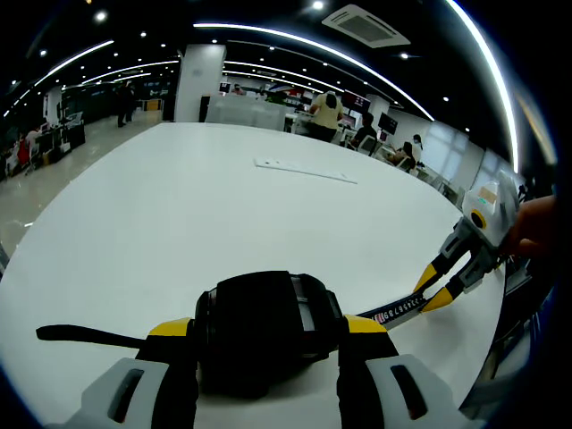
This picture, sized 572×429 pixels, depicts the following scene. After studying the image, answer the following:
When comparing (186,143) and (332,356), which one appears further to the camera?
(186,143)

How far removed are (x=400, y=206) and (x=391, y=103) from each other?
7578 mm

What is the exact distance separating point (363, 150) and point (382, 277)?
317.7cm

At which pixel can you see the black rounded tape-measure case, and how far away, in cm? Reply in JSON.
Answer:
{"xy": [264, 325], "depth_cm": 7.6}

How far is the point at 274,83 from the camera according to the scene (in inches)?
207.40

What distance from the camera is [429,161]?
4180mm

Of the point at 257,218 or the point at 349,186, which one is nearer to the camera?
the point at 257,218

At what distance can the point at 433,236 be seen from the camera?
1.240 feet

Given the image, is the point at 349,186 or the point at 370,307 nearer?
the point at 370,307

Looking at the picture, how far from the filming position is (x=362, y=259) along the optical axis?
24.3 cm

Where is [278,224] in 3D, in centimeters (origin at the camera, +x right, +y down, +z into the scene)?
(0.3, -0.3, 26.2)

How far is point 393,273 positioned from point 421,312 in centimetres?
7.5

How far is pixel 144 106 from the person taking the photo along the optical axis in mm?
3848

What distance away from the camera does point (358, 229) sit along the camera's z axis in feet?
0.998

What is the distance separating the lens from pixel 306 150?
2.194 ft

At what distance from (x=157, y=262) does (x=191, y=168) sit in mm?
247

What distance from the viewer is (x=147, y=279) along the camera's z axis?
14.8 cm

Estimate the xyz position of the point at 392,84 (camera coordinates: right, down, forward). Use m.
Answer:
(3.284, -4.013, 3.406)
